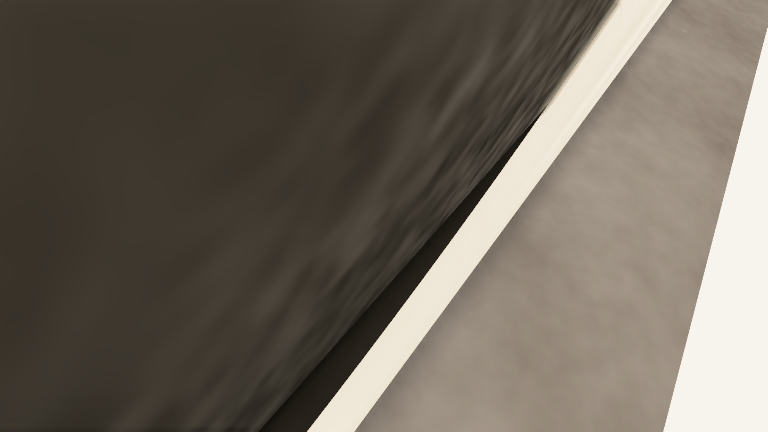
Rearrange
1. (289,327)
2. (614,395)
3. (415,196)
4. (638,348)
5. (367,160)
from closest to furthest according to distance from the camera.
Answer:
1. (367,160)
2. (289,327)
3. (415,196)
4. (614,395)
5. (638,348)

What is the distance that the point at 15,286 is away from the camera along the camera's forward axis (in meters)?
0.118

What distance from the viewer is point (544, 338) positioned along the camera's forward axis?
28.15 inches

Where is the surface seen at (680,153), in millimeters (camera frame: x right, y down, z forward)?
(647, -136, 1118)

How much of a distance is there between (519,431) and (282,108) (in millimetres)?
574

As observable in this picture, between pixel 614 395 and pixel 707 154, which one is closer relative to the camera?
pixel 614 395

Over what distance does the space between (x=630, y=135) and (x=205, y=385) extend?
1.073m

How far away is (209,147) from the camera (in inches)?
5.86

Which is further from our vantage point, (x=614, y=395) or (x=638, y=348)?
(x=638, y=348)

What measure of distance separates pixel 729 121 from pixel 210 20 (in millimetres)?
1477

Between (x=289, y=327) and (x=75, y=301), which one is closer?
(x=75, y=301)

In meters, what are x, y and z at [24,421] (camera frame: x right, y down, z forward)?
(-0.109, 0.062, 0.156)

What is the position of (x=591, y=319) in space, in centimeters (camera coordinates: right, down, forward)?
(30.7, 15.3, 75.9)

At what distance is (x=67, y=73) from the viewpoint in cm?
9.6

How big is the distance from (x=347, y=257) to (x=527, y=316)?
1.408ft

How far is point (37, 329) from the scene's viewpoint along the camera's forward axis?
13.4 centimetres

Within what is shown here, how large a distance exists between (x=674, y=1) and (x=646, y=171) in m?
1.017

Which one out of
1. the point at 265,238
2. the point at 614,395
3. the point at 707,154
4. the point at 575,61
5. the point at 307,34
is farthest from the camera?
the point at 707,154

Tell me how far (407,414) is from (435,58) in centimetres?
45.2

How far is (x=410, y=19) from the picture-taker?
0.213m

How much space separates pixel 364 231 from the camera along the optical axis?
0.382 m

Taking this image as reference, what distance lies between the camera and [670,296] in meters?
0.833

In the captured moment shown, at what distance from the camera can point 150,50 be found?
10.9 centimetres
